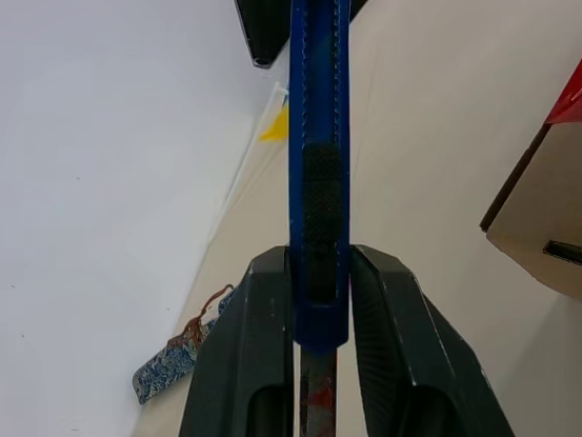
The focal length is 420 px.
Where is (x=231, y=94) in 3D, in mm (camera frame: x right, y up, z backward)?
(-117, 241, -818)

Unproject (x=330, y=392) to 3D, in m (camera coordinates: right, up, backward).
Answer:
(0.009, -0.041, -0.096)

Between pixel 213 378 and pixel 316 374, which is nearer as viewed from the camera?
pixel 213 378

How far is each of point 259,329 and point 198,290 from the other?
597mm

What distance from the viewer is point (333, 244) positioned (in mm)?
92

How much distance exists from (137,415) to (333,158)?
58.6cm

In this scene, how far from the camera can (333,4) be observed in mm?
97

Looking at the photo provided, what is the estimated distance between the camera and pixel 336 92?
0.10 meters

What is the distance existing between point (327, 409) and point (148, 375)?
0.54 metres

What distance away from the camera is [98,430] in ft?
1.73

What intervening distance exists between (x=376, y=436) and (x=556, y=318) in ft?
0.50

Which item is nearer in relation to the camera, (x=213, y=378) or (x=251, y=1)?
(x=213, y=378)

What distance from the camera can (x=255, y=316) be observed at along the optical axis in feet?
0.22

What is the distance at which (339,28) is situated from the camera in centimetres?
9.7

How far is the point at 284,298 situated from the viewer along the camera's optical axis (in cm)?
7.1

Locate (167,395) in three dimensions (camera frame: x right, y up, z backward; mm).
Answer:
(-165, -237, -548)

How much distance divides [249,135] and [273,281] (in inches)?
30.28

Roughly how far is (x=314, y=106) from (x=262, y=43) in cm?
5.4

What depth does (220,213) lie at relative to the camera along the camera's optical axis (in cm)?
76.5

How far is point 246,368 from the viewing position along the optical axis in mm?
61
